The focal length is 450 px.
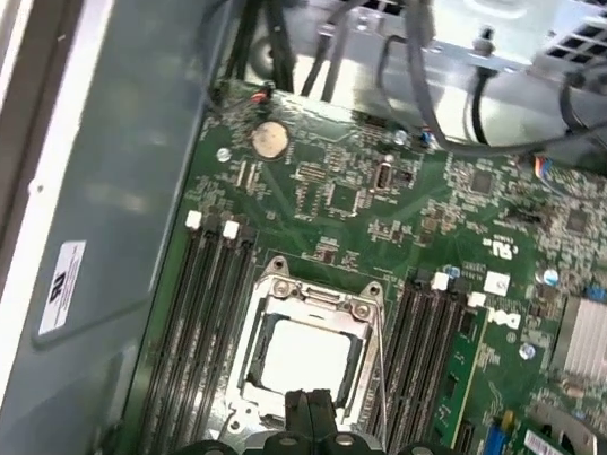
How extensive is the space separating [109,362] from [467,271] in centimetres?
19.7

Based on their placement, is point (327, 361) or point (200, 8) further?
point (327, 361)

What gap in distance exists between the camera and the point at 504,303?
10.18 inches

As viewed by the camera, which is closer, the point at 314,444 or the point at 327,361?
the point at 314,444

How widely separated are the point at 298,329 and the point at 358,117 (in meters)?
0.12

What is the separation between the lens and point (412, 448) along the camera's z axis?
109 mm

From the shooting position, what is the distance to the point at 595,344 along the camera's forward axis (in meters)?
0.25

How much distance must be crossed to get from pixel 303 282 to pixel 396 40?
0.16 meters

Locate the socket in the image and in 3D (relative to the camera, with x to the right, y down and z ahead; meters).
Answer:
[315,290], at (0.007, 0.035, 0.248)

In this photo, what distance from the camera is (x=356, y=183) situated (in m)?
0.26

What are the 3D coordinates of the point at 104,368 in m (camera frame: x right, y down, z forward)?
(-0.095, 0.067, 0.207)

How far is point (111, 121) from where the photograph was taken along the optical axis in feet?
0.47

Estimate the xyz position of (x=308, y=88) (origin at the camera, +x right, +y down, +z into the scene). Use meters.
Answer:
(0.002, -0.083, 0.270)

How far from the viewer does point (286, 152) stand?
25.6 cm

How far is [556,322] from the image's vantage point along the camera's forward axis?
0.851 feet

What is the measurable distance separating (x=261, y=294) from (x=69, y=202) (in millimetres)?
137

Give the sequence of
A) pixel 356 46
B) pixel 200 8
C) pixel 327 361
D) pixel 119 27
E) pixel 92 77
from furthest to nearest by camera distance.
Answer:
pixel 356 46 > pixel 327 361 > pixel 200 8 > pixel 119 27 > pixel 92 77

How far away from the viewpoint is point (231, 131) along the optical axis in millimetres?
255
